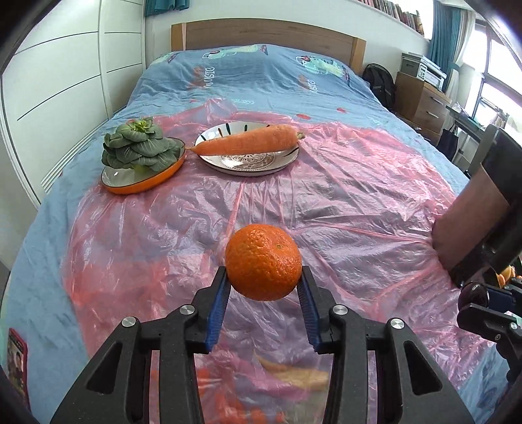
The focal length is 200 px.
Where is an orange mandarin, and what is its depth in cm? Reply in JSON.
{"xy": [263, 261], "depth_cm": 10.0}
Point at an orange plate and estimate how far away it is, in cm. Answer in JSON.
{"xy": [144, 186], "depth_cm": 26.2}
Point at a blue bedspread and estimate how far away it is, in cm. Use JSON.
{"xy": [261, 75], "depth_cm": 77.9}
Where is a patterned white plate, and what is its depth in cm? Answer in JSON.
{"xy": [286, 160], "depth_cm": 32.5}
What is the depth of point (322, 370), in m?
0.137
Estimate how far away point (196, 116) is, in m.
0.406
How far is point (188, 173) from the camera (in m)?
0.298
